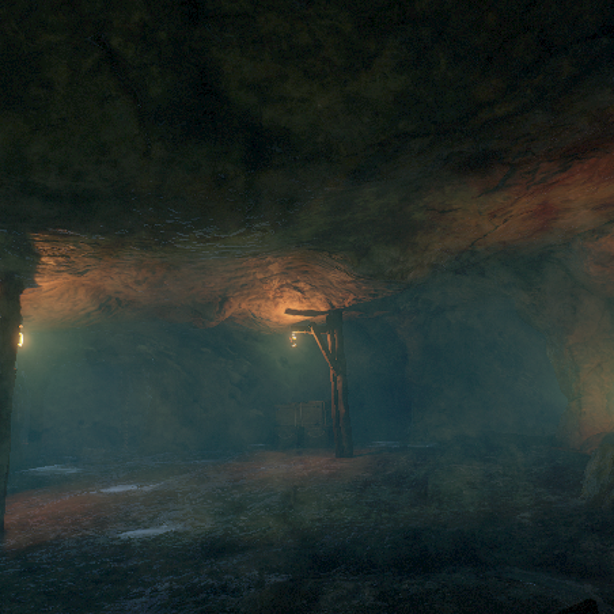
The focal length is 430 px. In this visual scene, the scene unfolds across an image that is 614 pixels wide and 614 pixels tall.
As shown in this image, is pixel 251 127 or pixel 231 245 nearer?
pixel 251 127

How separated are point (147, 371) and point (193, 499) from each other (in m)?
12.6

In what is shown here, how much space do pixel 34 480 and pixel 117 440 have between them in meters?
12.3

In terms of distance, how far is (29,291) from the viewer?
11332mm

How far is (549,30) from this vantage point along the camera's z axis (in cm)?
360

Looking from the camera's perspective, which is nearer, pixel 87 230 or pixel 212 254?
pixel 87 230

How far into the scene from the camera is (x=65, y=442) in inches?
1024

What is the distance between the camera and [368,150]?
5189 mm

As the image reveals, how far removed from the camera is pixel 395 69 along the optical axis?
13.2 feet

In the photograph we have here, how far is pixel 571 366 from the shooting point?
443 inches

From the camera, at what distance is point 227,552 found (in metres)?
6.06

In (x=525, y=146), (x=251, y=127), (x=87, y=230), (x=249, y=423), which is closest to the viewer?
(x=251, y=127)

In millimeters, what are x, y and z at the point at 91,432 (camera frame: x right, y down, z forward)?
(-12810, 7502, 26910)

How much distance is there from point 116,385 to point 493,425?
73.3 ft

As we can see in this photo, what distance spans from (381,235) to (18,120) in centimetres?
600

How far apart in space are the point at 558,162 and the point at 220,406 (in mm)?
17871

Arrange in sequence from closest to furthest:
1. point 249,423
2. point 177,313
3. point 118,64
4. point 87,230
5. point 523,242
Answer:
point 118,64 → point 87,230 → point 523,242 → point 177,313 → point 249,423

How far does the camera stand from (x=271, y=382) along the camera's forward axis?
22.1m

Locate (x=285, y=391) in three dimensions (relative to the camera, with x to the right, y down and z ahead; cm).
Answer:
(-101, 424, 2192)

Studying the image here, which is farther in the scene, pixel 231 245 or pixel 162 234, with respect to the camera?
pixel 231 245

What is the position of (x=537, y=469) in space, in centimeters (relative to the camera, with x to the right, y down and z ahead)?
(491, 345, 906)

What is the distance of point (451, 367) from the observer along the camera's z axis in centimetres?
1687

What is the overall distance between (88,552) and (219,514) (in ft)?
7.84
